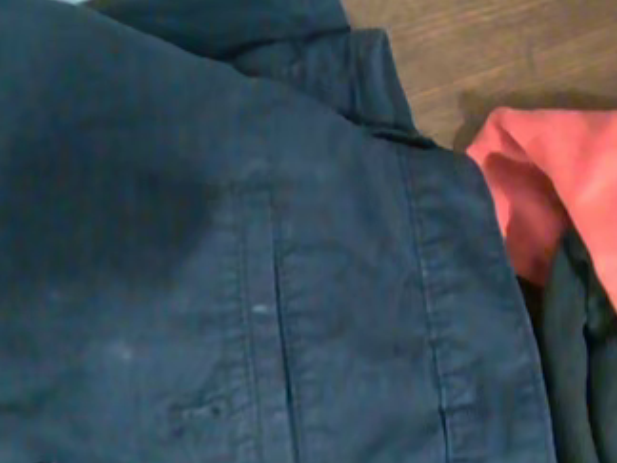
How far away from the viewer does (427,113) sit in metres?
0.280

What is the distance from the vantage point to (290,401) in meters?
0.208

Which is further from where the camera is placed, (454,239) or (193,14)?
(193,14)

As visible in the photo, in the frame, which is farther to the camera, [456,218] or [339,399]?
[456,218]

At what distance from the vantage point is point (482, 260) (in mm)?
236

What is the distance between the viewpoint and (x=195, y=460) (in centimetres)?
19.4

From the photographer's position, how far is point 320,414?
20.9cm

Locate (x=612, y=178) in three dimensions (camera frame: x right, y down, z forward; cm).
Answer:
(12.1, -2.1, 23.9)

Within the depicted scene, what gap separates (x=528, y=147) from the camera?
0.252 m

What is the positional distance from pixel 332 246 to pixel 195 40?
109mm

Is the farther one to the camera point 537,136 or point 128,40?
point 537,136

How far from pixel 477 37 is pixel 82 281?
0.672ft

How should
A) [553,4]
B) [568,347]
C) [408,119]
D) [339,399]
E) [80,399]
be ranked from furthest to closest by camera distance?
[553,4] → [408,119] → [568,347] → [339,399] → [80,399]

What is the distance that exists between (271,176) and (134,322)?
6.8 centimetres

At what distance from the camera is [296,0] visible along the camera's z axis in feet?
0.870

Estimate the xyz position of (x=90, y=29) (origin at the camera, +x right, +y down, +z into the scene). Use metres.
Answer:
(-0.075, -0.070, 0.225)

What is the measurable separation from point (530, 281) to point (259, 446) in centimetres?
13.5

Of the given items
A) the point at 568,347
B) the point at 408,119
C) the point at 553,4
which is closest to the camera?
the point at 568,347

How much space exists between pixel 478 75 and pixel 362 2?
63 mm

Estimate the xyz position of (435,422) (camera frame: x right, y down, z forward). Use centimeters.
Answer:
(4.6, 6.9, 21.9)

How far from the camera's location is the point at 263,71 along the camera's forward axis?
0.264 m

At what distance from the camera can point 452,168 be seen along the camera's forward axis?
24.5cm
